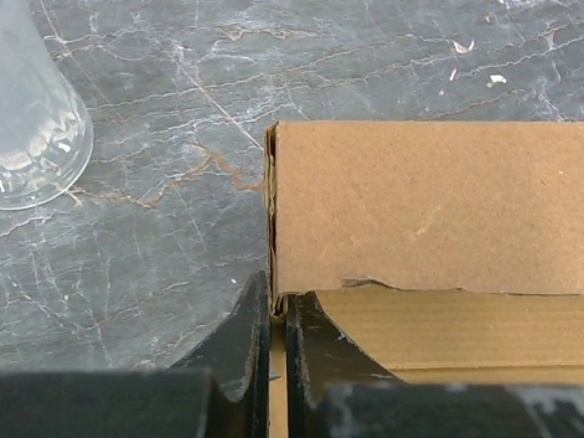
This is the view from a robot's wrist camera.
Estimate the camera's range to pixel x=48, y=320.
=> It's 0.195 meters away.
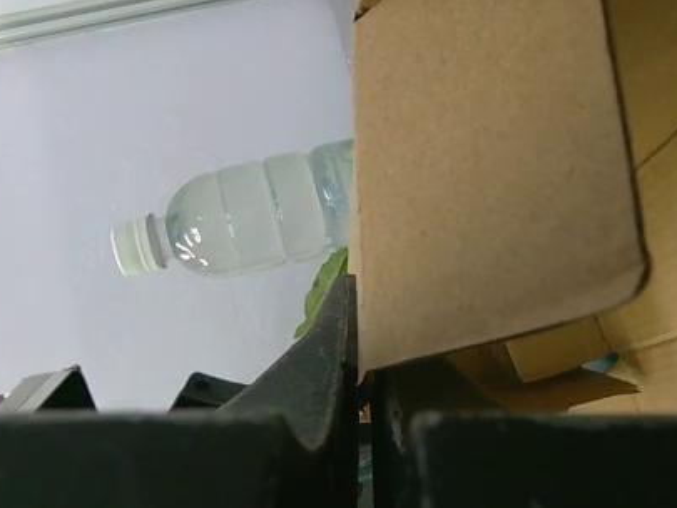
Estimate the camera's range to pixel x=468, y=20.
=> It's 0.081 meters away.
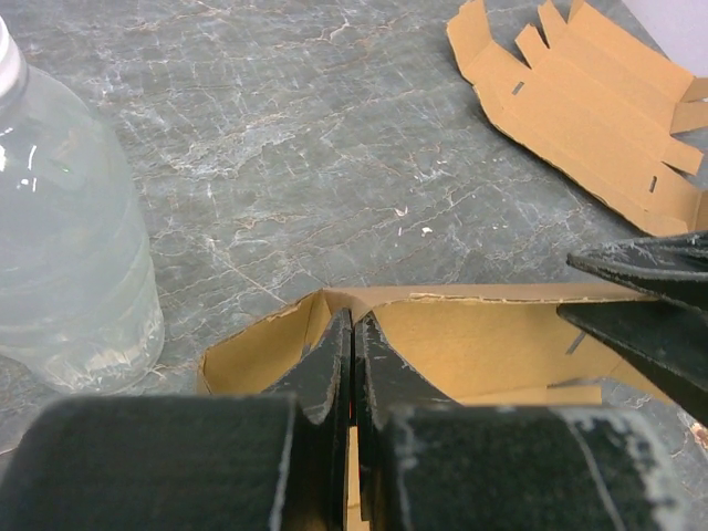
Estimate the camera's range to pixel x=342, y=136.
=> It's 0.360 meters away.
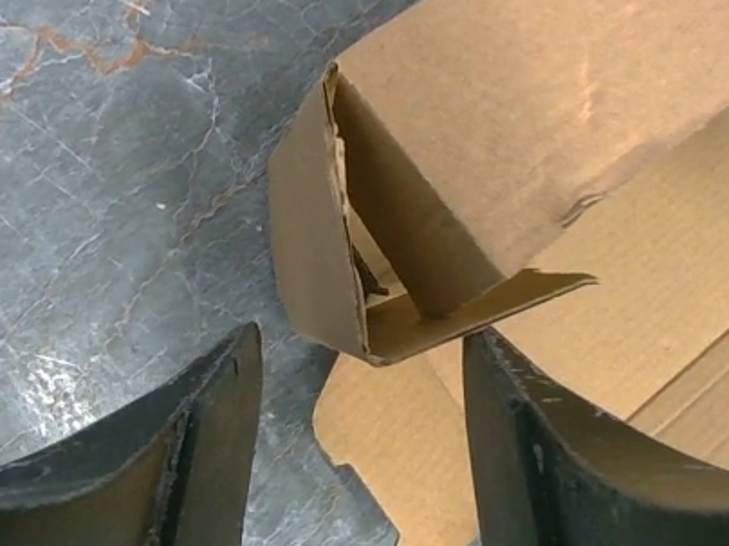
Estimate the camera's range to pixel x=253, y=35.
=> It's 0.213 meters away.
